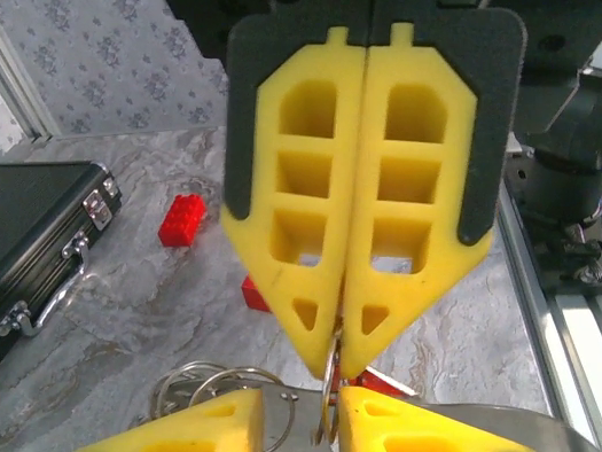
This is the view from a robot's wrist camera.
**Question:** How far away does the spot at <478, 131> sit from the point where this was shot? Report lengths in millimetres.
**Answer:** Seen from the camera, the spot at <478, 131> lies at a depth of 78 mm.

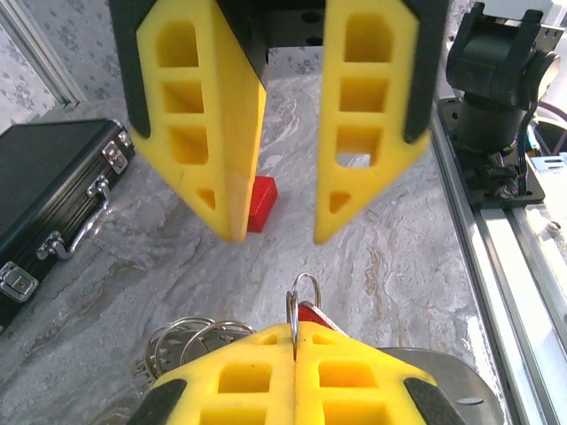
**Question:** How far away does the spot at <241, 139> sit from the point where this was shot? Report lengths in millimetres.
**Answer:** Seen from the camera, the spot at <241, 139> lies at a depth of 103 mm.

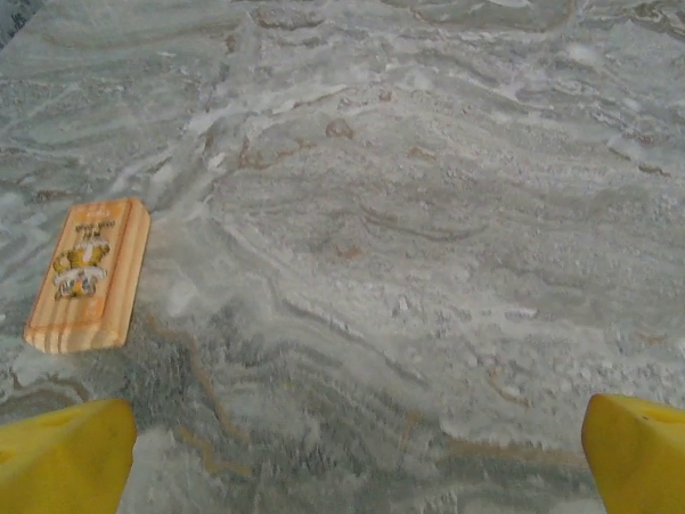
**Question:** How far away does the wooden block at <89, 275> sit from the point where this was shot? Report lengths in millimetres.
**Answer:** Seen from the camera, the wooden block at <89, 275> lies at a depth of 164 mm.

